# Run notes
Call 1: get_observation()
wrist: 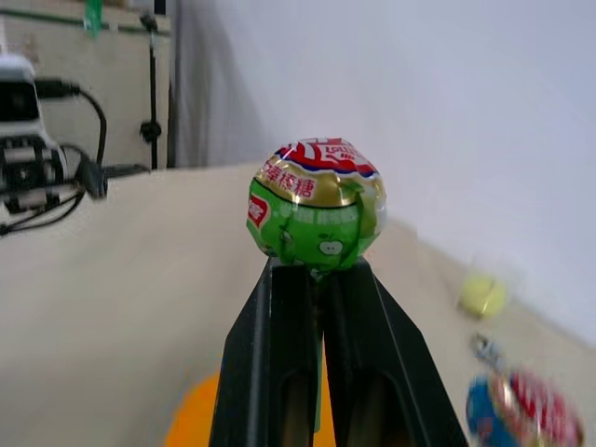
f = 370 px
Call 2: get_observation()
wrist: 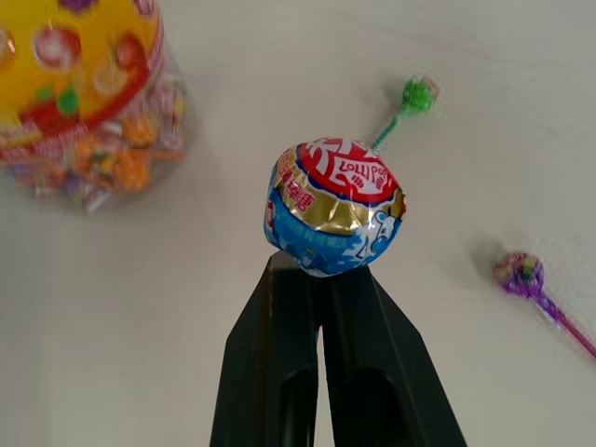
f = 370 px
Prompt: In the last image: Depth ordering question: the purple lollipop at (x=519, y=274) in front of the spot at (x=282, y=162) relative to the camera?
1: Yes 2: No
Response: 2

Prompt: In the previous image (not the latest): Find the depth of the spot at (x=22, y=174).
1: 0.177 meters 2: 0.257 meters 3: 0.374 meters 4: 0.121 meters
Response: 2

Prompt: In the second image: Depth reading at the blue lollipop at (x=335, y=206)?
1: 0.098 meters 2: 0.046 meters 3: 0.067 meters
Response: 3

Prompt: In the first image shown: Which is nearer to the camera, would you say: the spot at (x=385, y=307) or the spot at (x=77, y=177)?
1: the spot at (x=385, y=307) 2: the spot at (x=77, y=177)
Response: 1

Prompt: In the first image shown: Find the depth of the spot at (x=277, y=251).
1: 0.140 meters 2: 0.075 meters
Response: 2

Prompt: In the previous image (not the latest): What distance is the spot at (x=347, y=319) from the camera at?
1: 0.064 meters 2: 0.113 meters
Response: 1

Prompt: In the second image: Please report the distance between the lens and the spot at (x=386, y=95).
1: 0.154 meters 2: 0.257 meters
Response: 2

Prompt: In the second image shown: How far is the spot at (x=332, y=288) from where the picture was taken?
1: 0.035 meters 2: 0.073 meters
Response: 2

